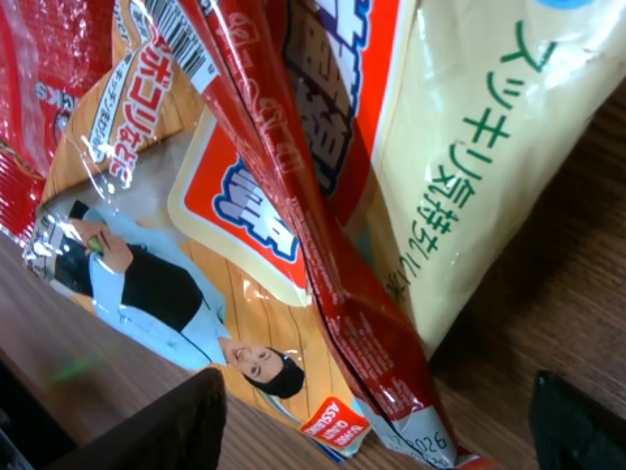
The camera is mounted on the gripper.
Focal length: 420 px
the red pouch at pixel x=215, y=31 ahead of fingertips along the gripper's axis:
1.2 cm
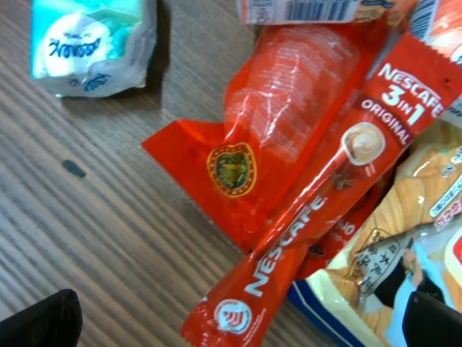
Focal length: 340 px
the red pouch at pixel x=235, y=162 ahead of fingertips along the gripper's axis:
7.0 cm
